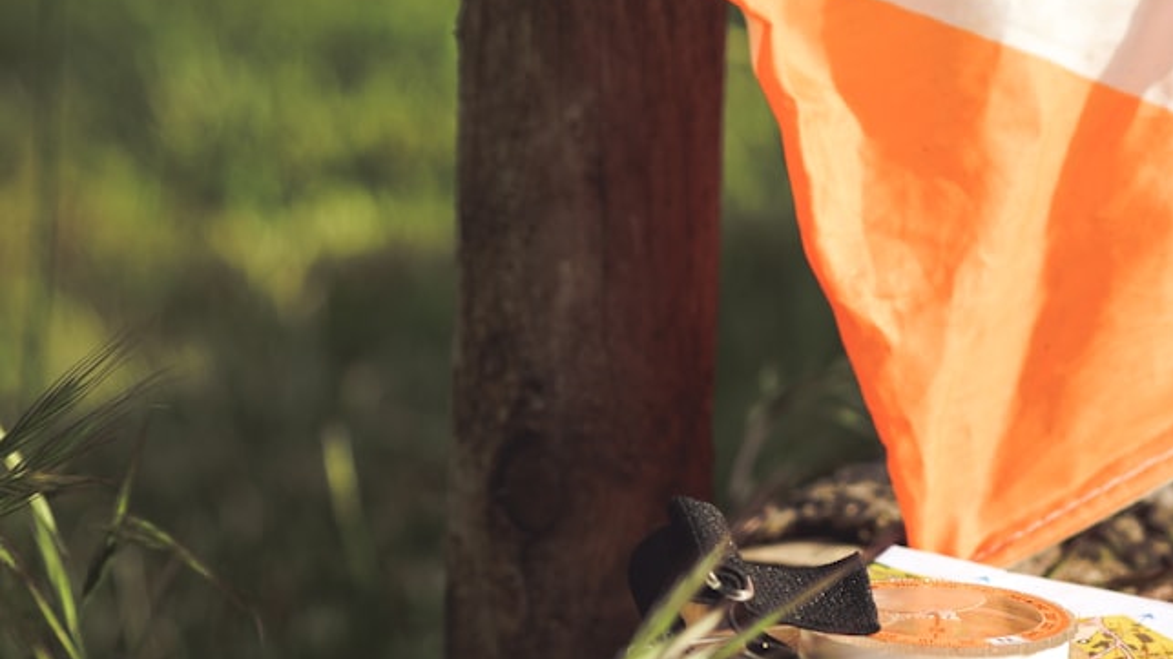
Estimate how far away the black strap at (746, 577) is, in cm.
105.0
